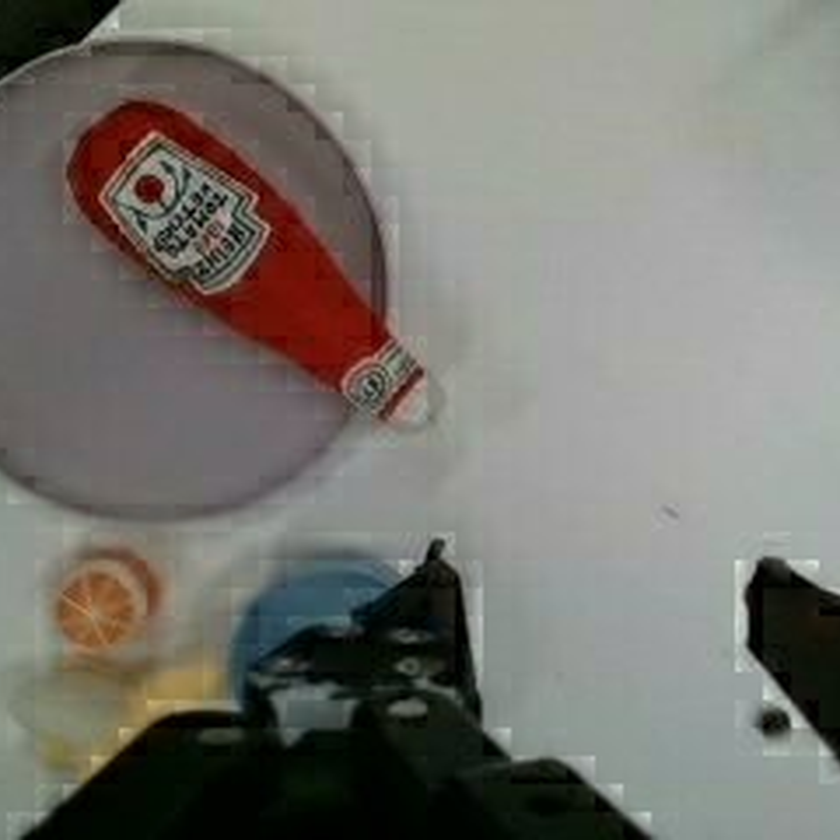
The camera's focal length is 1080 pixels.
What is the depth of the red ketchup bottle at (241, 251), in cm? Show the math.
True size: about 21.6 cm
Edge pixels: (88, 129), (436, 407)
Size in pixels = sqrt((436 - 88)^2 + (407 - 129)^2) = 445 px
Distance = focal length * true size / size in pixels = 1080 * 21.6 / 445 = 52.4 cm
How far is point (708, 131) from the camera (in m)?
0.579
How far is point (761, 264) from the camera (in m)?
0.578
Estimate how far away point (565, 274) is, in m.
0.572
